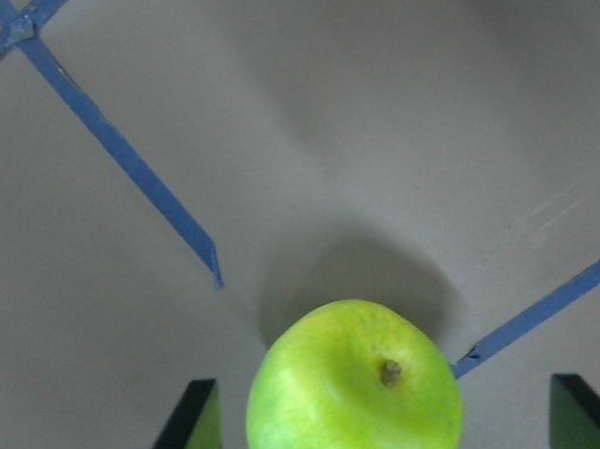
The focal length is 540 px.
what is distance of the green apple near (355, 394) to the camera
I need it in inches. 7.7
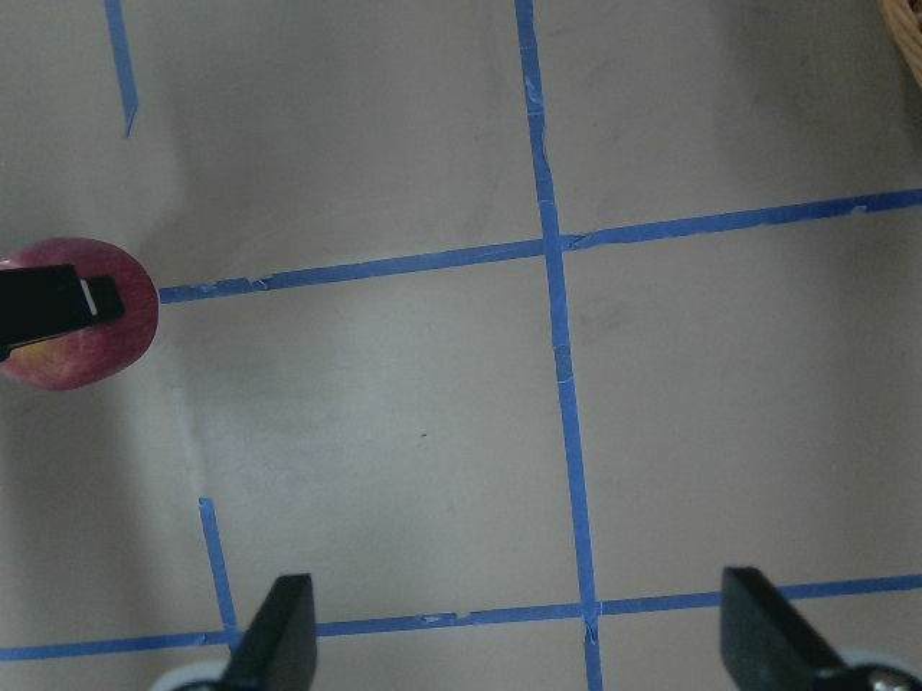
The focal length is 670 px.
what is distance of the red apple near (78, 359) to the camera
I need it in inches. 12.8
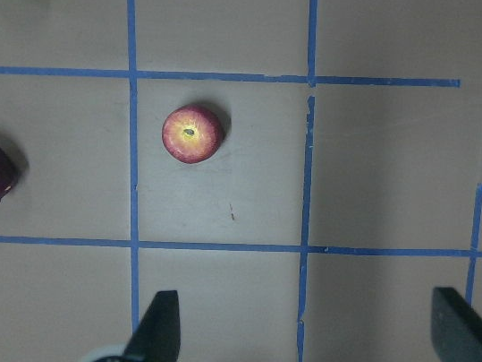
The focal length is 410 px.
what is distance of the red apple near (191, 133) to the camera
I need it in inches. 19.7
